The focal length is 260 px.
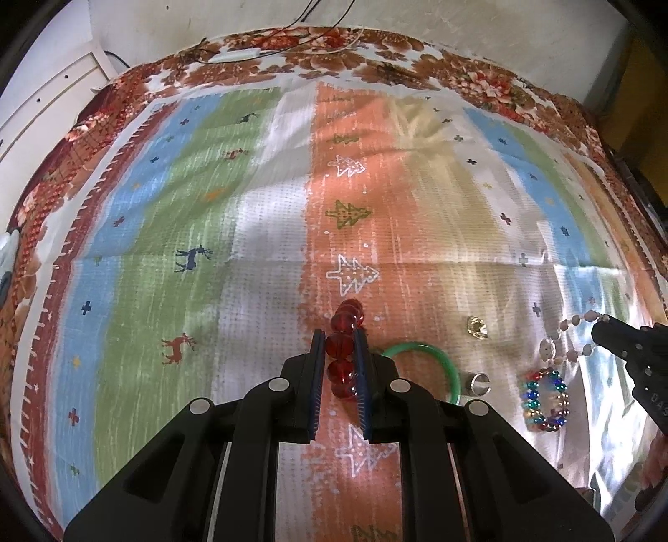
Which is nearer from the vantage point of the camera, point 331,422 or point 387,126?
point 331,422

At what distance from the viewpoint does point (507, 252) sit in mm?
233

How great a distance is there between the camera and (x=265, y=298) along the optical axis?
193 mm

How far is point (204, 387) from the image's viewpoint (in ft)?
0.501

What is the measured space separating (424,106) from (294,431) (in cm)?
52.3

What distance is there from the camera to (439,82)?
0.473 metres

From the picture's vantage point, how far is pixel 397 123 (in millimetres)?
342

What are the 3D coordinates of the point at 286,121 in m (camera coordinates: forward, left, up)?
(0.319, 0.075, 0.223)

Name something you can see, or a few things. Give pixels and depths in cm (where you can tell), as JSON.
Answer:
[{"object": "red bead bracelet", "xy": [342, 346]}, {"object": "multicolour bead bracelet", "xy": [545, 401]}, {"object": "striped cloth", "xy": [250, 233], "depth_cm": 22.1}]

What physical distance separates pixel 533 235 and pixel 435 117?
10.71 inches

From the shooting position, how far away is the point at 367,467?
0.137 metres

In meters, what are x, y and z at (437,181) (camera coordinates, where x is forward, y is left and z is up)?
(0.280, -0.120, 0.113)

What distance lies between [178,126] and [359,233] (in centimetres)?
37.5

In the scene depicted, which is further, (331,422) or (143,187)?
(143,187)

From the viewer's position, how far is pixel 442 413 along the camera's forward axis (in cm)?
6.8

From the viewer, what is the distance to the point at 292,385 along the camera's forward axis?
7.7 cm

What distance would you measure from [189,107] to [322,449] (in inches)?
22.03

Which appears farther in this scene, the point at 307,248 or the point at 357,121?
the point at 357,121
